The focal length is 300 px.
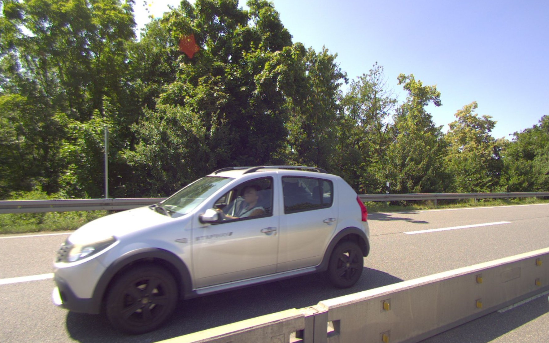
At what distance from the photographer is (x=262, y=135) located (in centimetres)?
1561

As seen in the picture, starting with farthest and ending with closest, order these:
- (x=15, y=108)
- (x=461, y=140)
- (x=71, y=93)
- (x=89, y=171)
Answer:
(x=461, y=140)
(x=71, y=93)
(x=15, y=108)
(x=89, y=171)

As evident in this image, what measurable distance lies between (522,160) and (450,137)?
9.12 m

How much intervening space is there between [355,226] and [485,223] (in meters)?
8.50

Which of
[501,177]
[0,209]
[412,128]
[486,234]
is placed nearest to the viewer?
[0,209]

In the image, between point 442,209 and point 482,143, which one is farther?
point 482,143

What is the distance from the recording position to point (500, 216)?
40.0 ft

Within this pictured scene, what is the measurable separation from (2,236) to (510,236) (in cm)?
1245

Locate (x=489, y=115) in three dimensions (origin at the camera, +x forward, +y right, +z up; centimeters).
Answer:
(3108, 2149, 544)

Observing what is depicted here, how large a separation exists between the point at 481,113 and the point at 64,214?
3593 cm

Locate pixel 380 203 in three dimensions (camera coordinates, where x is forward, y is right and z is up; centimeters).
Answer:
(455, 156, -45)

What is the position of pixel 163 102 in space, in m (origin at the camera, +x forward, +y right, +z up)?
(14.55, -5.33, 3.15)

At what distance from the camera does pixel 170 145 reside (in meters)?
13.4

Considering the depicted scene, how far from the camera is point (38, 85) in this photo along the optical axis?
19.1 m

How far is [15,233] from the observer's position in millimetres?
6974

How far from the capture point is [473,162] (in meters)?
28.0

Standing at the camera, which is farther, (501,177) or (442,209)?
(501,177)

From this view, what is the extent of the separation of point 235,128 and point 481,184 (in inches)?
897

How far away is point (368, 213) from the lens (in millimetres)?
4349

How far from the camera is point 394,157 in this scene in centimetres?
2170

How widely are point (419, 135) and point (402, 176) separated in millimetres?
5657

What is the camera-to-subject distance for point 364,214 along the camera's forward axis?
14.2ft

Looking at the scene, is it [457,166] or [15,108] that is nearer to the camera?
[15,108]
